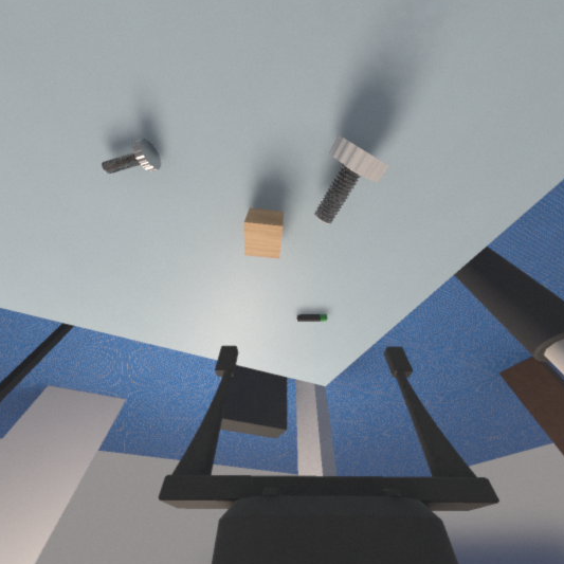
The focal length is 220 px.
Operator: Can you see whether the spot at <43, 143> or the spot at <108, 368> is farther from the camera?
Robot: That would be the spot at <108, 368>.
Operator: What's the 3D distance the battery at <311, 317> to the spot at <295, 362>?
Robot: My estimate is 132mm.
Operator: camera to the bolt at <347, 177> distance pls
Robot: Depth: 181mm.
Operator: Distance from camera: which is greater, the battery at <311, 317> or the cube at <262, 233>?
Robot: I think the battery.
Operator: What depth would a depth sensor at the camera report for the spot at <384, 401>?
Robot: Around 2118mm.
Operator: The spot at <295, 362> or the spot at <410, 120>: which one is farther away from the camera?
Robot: It's the spot at <295, 362>.
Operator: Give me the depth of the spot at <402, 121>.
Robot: Its depth is about 182mm.
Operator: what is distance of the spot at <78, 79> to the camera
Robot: Depth: 176mm.
